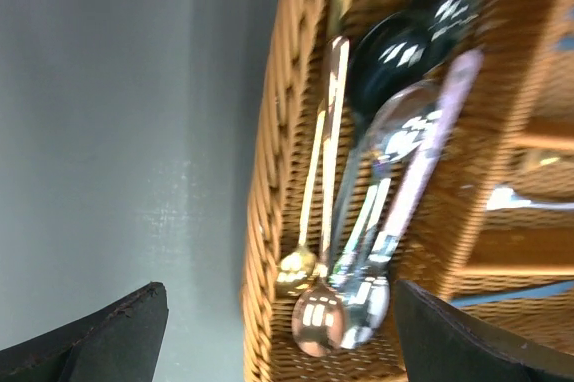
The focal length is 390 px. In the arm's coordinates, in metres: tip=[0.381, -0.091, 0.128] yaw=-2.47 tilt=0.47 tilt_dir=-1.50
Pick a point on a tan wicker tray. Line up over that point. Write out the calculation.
Tan wicker tray: at (523, 74)
Where the gripper would land: (252, 235)
Error right in the image ≈ 0.139 m
Error up in the image ≈ 0.069 m
Image right, in the arm's axes = (cos(yaw), sin(yaw)) = (cos(-2.47), sin(-2.47)) = (-0.783, -0.622)
Image up, in the arm's axes = (-sin(yaw), cos(yaw)) = (0.622, -0.783)
Move = error right * image right + error up * image up = 0.139 * (-0.783, -0.622) + 0.069 * (0.622, -0.783) = (-0.066, -0.140) m
New position = tip + move = (0.381, -0.091) + (-0.066, -0.140) = (0.315, -0.231) m
Distance to move = sqrt((-0.066)^2 + (-0.140)^2) = 0.155 m
Lined up already (within 0.02 m)? 0.155 >= 0.02, so no
